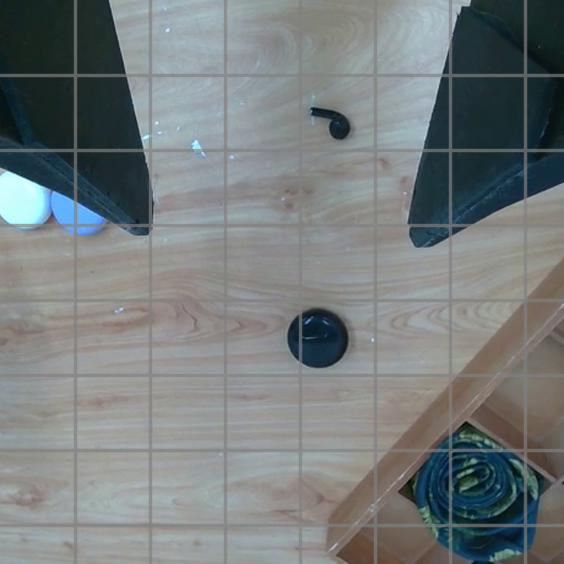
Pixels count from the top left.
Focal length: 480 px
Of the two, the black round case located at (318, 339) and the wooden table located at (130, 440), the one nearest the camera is the black round case.
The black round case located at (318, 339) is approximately 4.9 centimetres in width.
